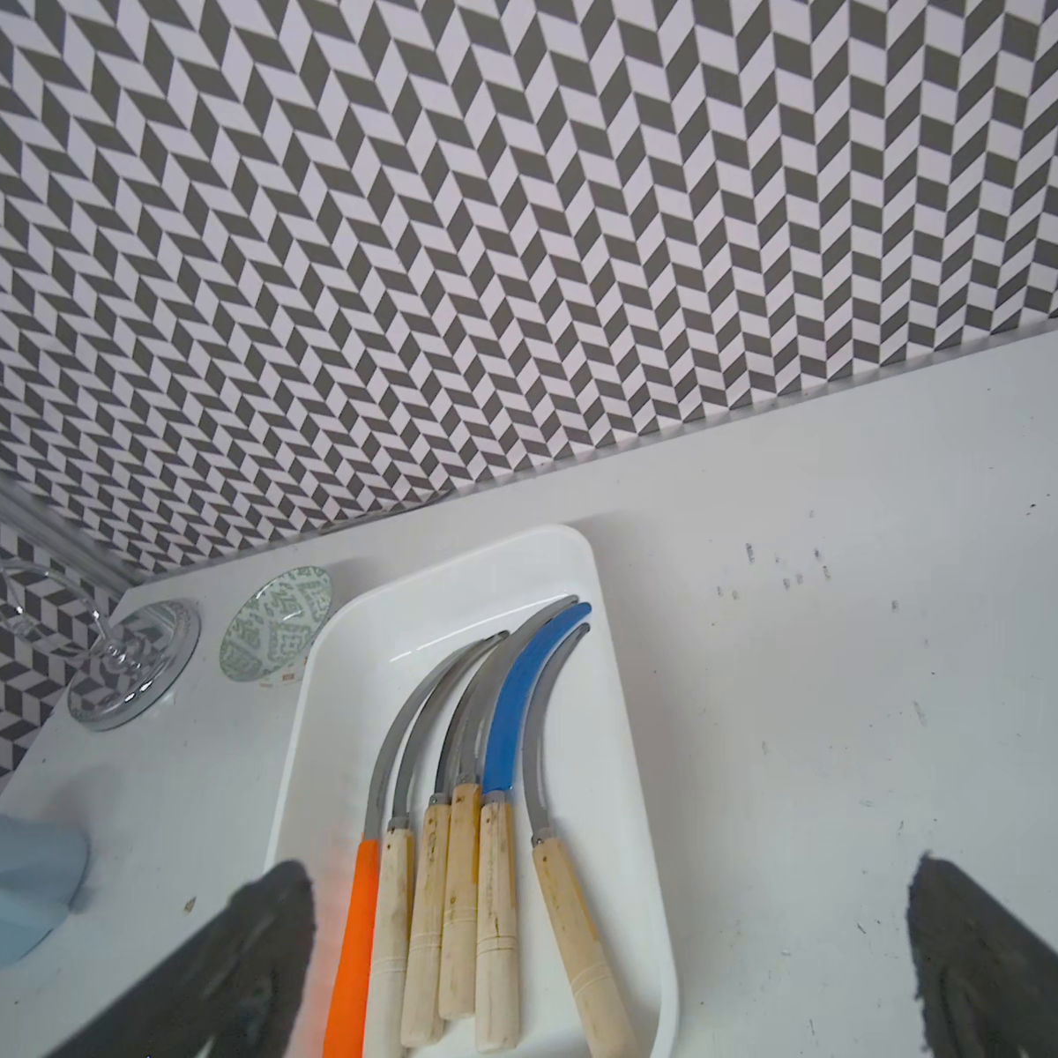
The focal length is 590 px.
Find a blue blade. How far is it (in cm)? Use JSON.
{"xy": [521, 677], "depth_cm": 47.5}
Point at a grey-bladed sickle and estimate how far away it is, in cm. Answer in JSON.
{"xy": [568, 644], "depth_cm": 48.4}
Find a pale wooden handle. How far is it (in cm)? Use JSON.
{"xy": [598, 997], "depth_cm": 31.4}
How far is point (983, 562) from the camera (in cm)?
41.1
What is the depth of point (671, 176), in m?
0.463
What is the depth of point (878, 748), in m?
0.363
